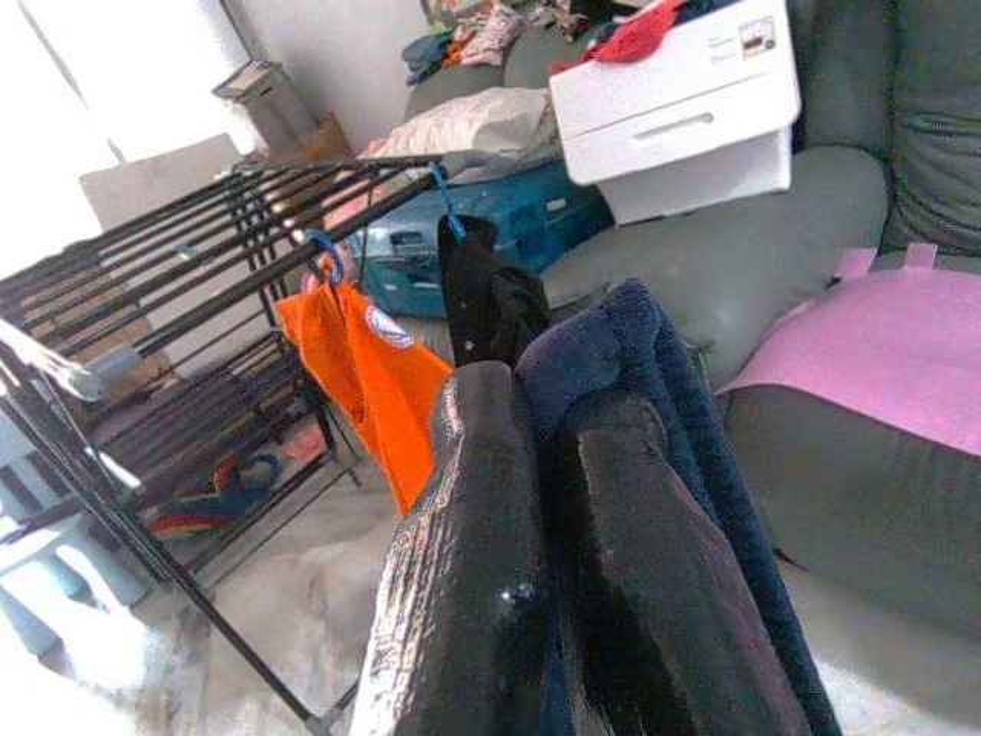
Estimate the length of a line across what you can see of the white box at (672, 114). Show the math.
True size: about 37.0 cm
Edge pixels: (563, 139), (797, 87)
Size in pixels = sqrt((797 - 563)^2 + (139 - 87)^2) = 240 px
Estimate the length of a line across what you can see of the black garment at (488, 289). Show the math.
True size: about 13.3 cm
Edge pixels: (445, 297), (540, 281)
Size in pixels = sqrt((540 - 445)^2 + (297 - 281)^2) = 96 px
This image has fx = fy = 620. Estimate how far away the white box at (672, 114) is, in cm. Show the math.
Depth = focal length * true size / size in pixels = 620 * 37.0 / 240 = 95.6 cm
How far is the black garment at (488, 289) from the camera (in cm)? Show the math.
Depth = focal length * true size / size in pixels = 620 * 13.3 / 96 = 85.9 cm
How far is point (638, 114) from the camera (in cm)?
102.3
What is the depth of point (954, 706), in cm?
80.4
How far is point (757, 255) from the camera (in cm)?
92.7
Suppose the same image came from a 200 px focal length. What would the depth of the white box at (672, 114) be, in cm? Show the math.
Depth = focal length * true size / size in pixels = 200 * 37.0 / 240 = 30.8 cm
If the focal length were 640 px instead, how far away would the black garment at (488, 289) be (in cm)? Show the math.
Depth = focal length * true size / size in pixels = 640 * 13.3 / 96 = 88.7 cm
